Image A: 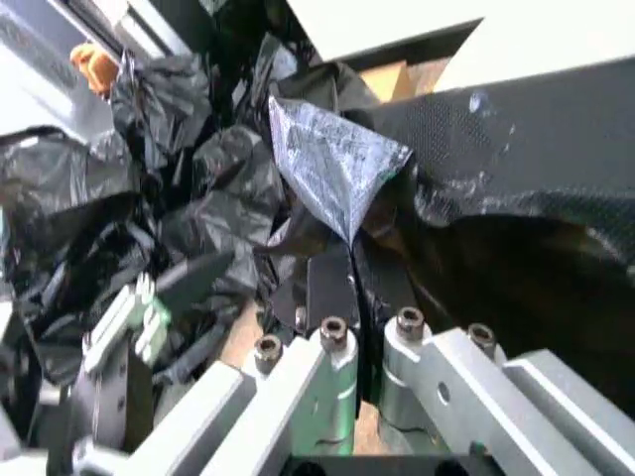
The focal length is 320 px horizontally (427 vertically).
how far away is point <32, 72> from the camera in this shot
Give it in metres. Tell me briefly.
Somewhere near 1.177m.
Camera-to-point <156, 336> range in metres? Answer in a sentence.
It's about 0.235m away.
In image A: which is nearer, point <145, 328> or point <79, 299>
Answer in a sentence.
Point <145, 328> is closest.
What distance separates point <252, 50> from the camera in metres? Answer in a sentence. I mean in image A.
Point <252, 50> sits about 0.896m away.
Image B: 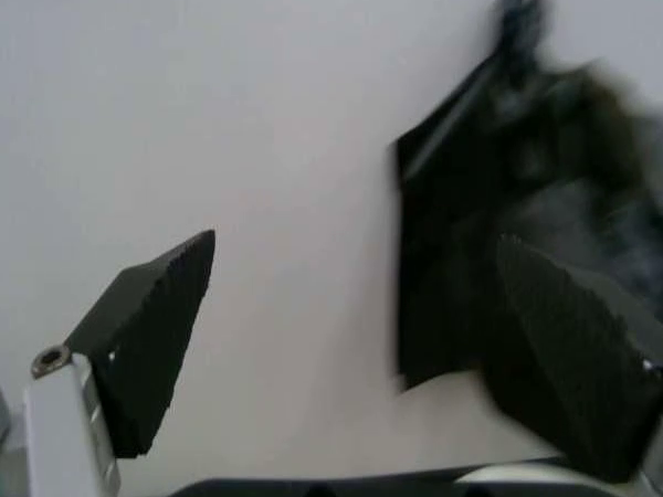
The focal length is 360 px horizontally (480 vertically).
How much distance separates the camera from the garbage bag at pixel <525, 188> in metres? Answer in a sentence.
The camera is 0.469m from the garbage bag at pixel <525, 188>.
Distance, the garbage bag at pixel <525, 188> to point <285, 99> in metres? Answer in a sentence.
My estimate is 0.321m.
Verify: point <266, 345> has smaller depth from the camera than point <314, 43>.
no
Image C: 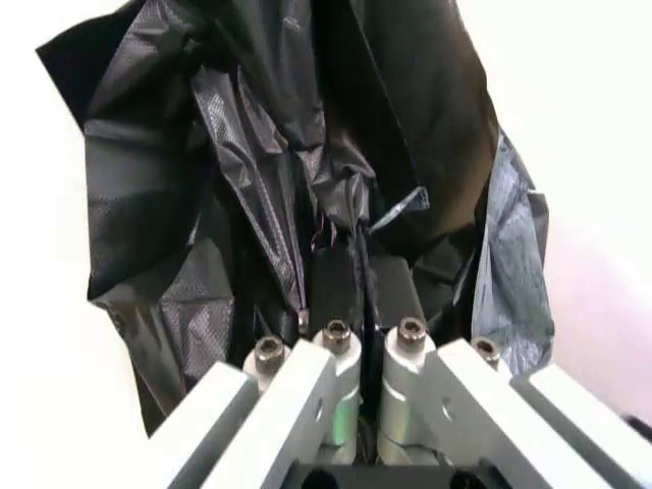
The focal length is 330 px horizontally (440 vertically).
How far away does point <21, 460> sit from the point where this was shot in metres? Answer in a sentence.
It's about 0.270m away.
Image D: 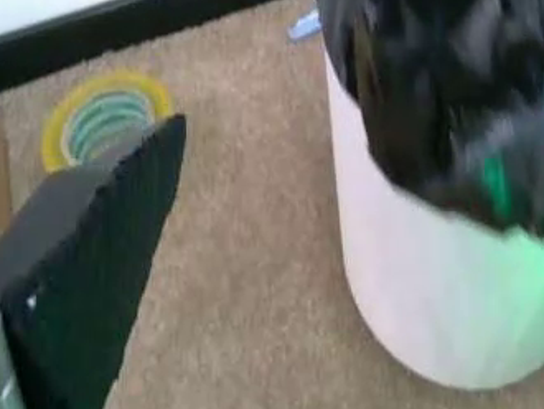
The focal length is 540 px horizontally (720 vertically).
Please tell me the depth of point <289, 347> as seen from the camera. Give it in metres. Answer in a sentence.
I'd estimate 0.442m.
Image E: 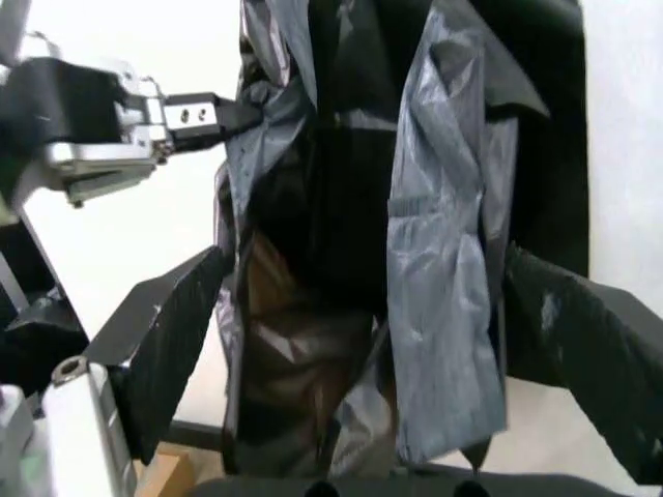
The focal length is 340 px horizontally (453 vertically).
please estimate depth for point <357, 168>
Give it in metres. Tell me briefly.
Roughly 0.316m from the viewpoint.
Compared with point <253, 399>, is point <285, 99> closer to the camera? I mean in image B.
yes
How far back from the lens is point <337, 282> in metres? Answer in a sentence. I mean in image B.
It's roughly 0.501m from the lens.
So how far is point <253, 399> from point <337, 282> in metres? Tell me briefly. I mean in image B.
Best guess: 0.178m.
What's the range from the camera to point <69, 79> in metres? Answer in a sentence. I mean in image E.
It's roughly 0.166m from the lens.
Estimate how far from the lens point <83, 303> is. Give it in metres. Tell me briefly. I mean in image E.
Looks like 0.690m.
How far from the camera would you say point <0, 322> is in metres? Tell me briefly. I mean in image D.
0.078m or so.
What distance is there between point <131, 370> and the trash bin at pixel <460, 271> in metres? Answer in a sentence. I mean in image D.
I'd say 0.259m.
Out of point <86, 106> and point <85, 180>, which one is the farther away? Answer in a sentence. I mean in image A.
Point <86, 106> is further away.
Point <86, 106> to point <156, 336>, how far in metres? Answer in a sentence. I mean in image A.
I get 1.496m.
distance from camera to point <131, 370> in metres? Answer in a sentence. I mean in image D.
That's 0.434m.
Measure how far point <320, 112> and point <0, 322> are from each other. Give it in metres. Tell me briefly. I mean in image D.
About 0.464m.
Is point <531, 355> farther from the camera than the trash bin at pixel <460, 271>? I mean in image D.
yes
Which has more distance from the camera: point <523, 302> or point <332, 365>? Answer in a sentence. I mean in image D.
Point <332, 365> is deeper.
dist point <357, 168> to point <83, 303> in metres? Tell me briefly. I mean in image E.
approx 0.667m
